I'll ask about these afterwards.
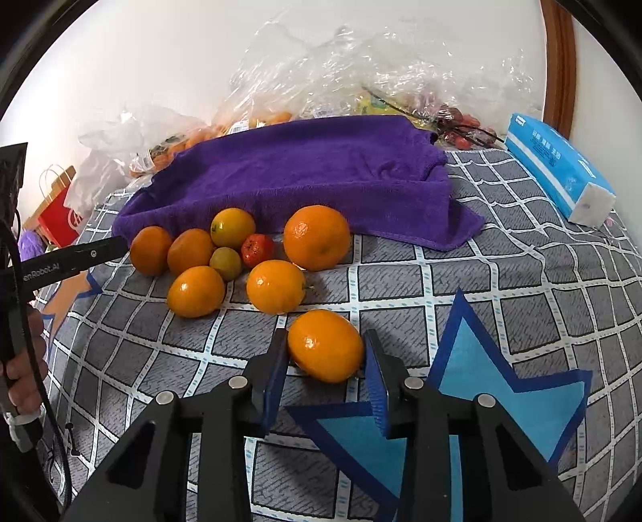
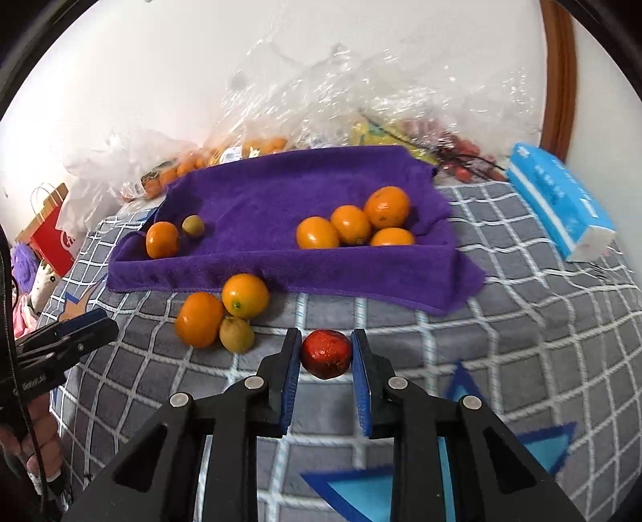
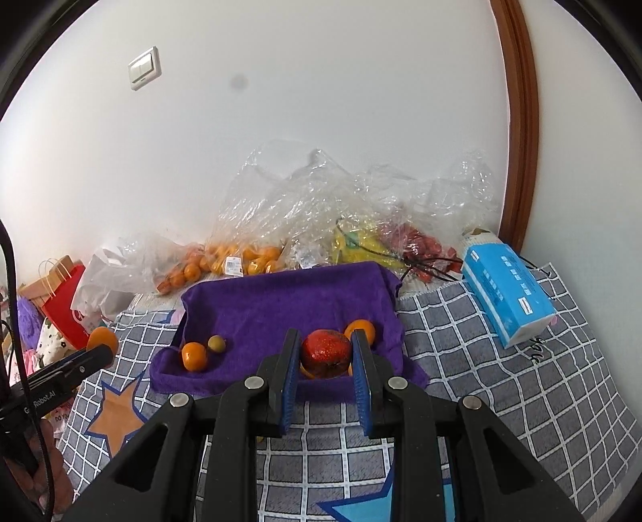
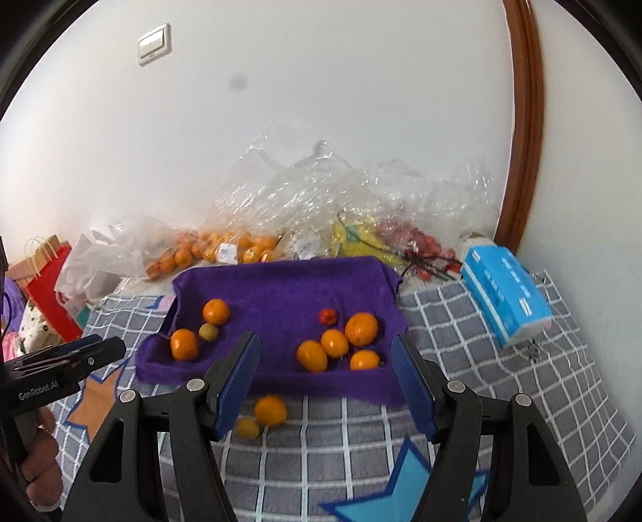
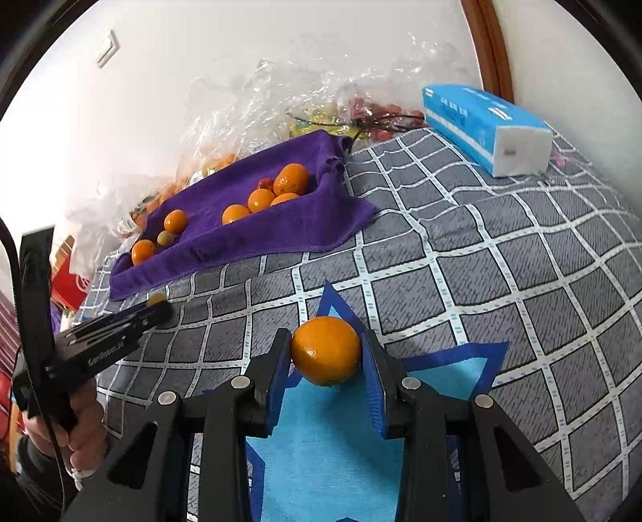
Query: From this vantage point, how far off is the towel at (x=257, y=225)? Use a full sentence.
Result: The z-distance from the camera to the towel at (x=257, y=225) is 7.8 inches.
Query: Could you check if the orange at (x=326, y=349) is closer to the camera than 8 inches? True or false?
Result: True
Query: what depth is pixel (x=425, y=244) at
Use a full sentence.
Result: From where the picture was taken, pixel (x=425, y=244) is about 5.5 inches away.
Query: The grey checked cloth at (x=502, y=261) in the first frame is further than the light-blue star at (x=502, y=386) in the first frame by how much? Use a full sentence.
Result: The range offset of the grey checked cloth at (x=502, y=261) in the first frame beyond the light-blue star at (x=502, y=386) in the first frame is 1.4 inches.
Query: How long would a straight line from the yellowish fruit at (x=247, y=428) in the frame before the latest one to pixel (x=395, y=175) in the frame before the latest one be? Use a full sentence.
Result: Measured point to point, the yellowish fruit at (x=247, y=428) in the frame before the latest one and pixel (x=395, y=175) in the frame before the latest one are 14.1 inches apart.
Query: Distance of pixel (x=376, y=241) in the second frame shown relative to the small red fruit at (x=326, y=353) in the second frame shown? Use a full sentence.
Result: The distance from the small red fruit at (x=326, y=353) in the second frame shown to pixel (x=376, y=241) in the second frame shown is 4.1 inches.
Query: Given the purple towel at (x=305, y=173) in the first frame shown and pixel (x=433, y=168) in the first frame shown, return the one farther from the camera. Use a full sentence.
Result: Of the purple towel at (x=305, y=173) in the first frame shown and pixel (x=433, y=168) in the first frame shown, the one sitting further away is the purple towel at (x=305, y=173) in the first frame shown.
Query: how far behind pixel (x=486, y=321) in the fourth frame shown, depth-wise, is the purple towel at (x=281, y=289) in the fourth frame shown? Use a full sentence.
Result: From the viewpoint, the purple towel at (x=281, y=289) in the fourth frame shown is farther than pixel (x=486, y=321) in the fourth frame shown by approximately 4.1 inches.
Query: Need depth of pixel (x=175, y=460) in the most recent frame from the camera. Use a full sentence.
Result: From where the picture was taken, pixel (x=175, y=460) in the most recent frame is about 1.7 inches away.
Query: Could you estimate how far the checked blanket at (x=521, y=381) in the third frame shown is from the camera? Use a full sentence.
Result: The range from the camera to the checked blanket at (x=521, y=381) in the third frame shown is 8.0 inches.
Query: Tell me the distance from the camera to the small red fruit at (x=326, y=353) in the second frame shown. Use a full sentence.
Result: The range from the camera to the small red fruit at (x=326, y=353) in the second frame shown is 3.9 inches.
